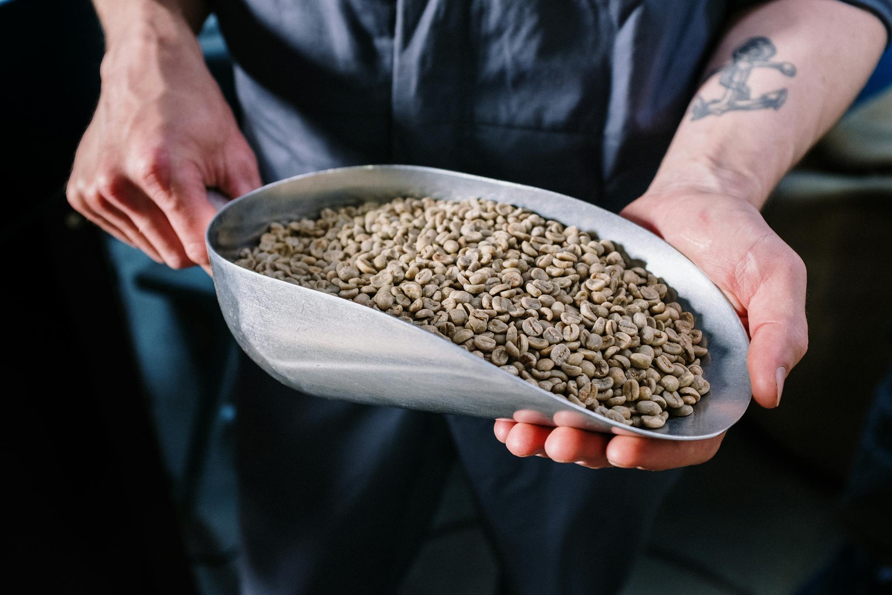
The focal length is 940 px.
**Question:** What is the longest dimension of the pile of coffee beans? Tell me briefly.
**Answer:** 26.1 centimeters.

